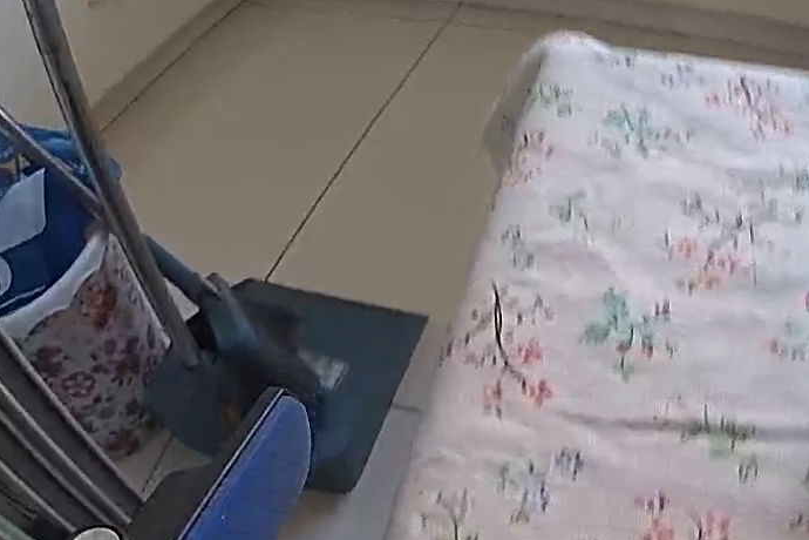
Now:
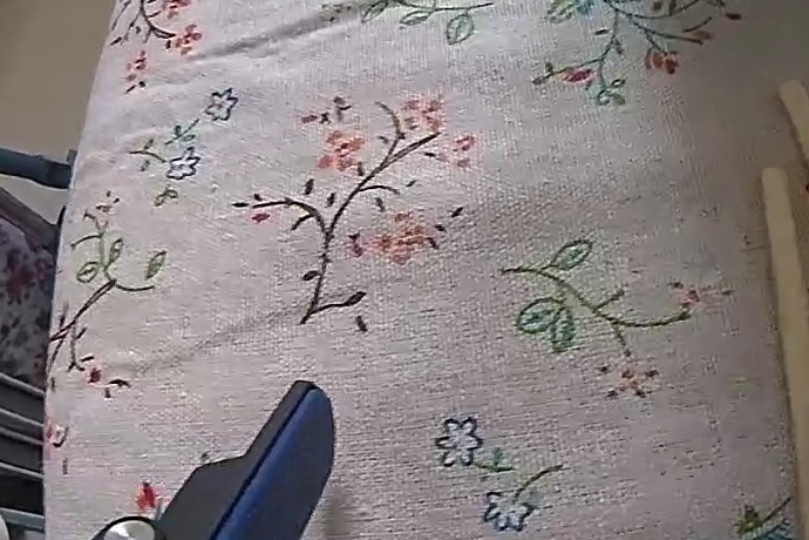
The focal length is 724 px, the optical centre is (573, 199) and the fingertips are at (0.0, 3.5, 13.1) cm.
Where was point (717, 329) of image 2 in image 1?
out of view
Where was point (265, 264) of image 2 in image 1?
out of view
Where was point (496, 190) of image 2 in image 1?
out of view
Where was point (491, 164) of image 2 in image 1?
out of view
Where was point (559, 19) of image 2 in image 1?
out of view
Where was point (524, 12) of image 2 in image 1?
[790, 473]
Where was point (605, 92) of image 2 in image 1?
out of view
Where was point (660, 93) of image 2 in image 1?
out of view
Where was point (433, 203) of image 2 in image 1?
out of view
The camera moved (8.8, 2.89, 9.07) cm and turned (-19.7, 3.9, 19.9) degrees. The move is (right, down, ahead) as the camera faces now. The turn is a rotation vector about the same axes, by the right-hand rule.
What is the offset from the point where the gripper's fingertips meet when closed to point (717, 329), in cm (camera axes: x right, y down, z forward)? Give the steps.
Match in image 1: out of view, so can't triangulate
Depth ≈ 13.0 cm
Right of the camera = (x − centre x) × depth / focal length = (717 − 573) × 13.0 / 724 = 2.6 cm
Down from the camera = (y − centre y) × depth / focal length = (329 − 199) × 13.0 / 724 = 2.3 cm
From the fingertips = (right, down, depth) − fingertips = (2.6, 2.3, 13.0) − (0.0, 3.5, 13.1) = (2.6, -1.2, -0.1) cm
Between the fingers? maybe
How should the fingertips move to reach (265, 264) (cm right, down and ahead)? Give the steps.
Match in image 1: out of view, so can't triangulate
Depth ≈ 14.4 cm
Right of the camera ≈ -6.6 cm
Down from the camera ≈ 1.4 cm
From the fingertips = (right, down, depth) − fingertips = (-6.6, 1.4, 14.4) − (0.0, 3.5, 13.1) = (-6.6, -2.1, 1.3) cm
Between the fingers? no
